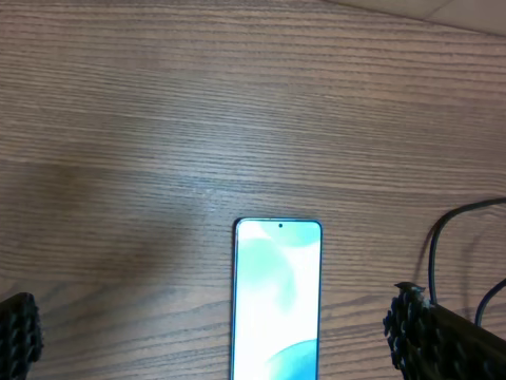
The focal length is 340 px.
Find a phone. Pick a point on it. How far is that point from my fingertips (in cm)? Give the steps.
Where the fingertips would meet: at (201, 311), depth ≈ 9.5 cm
Phone: at (277, 243), depth ≈ 28.0 cm
Ahead = object depth - fingertip depth = 28.0 - 9.5 = 18.5 cm
Right of the fingertips ≈ 6.1 cm
Down from the fingertips ≈ 0.9 cm
Total distance = √(ahead² + right² + down²) = √(18.5² + 6.1² + 0.9²) = 19.5 cm
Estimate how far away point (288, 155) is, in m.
0.291
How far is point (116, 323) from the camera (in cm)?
26.8
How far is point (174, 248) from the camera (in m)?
0.275
